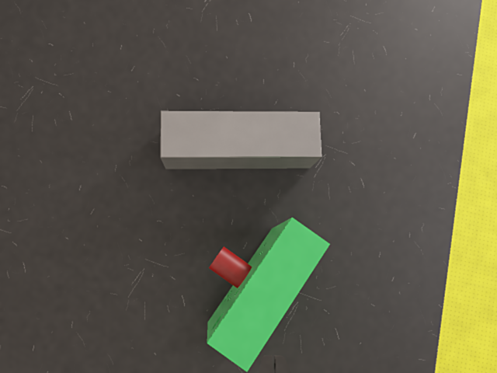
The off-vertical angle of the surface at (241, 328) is 90°.
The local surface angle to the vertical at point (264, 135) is 90°.
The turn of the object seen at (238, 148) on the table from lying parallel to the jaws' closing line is 2°.
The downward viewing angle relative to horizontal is 79°.
